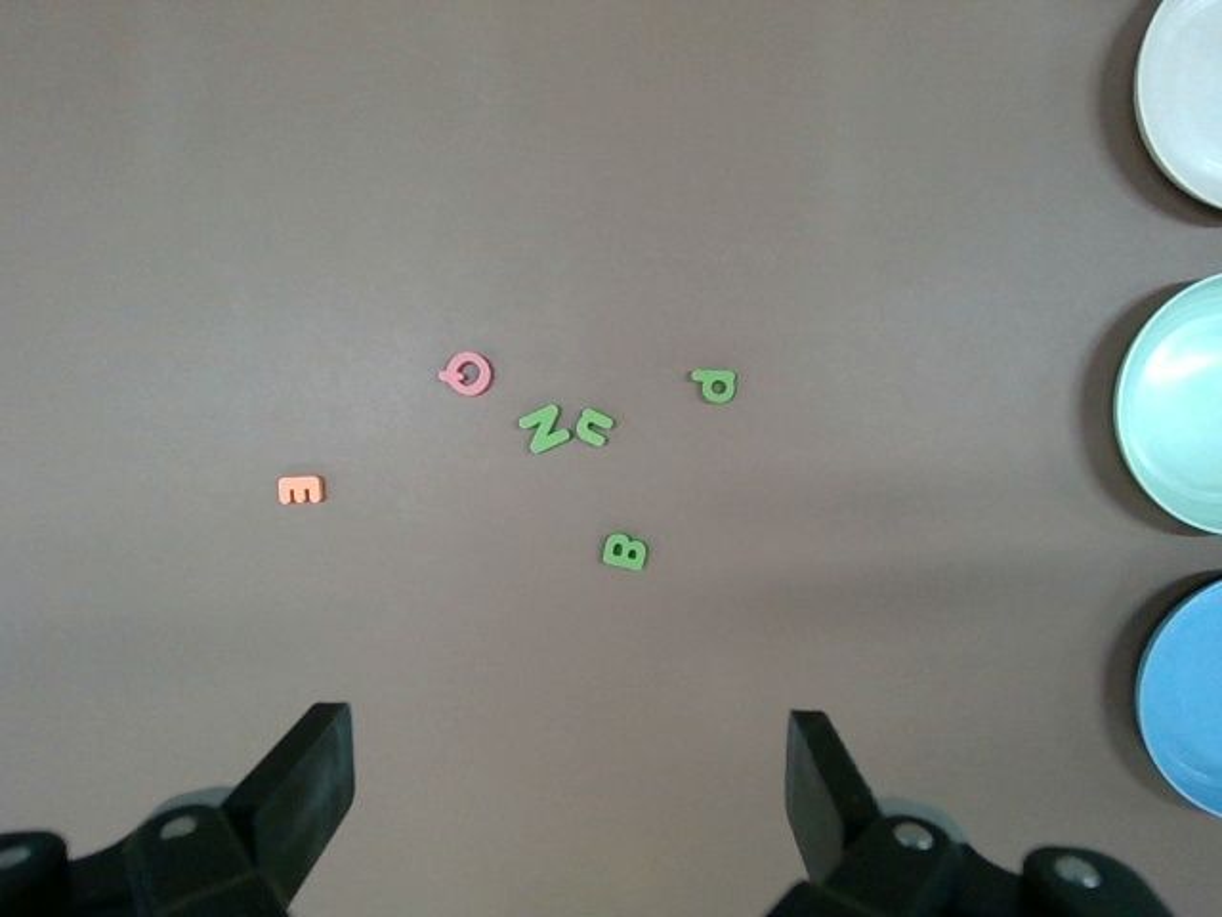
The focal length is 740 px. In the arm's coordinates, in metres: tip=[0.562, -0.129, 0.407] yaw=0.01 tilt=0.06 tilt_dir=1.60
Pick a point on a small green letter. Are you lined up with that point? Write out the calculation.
Small green letter: at (625, 553)
Spot straight below the gripper: (606, 533)
Error right in the picture ≈ 0.014 m
Error up in the picture ≈ -0.015 m
Picture right, in the arm's axes = (cos(yaw), sin(yaw)) = (cos(0.01), sin(0.01)) = (1.000, 0.010)
Picture up, in the arm's axes = (-sin(yaw), cos(yaw)) = (-0.010, 1.000)
Move = error right · picture right + error up · picture up = 0.014 · (1.000, 0.010) + (-0.015) · (-0.010, 1.000) = (0.014, -0.015) m
Target = tip + move = (0.562, -0.129) + (0.014, -0.015) = (0.576, -0.144) m
Distance to move = √(0.014² + (-0.015)²) = 0.021 m
Lined up (within 0.02 m)? 0.021 ≥ 0.02, so no
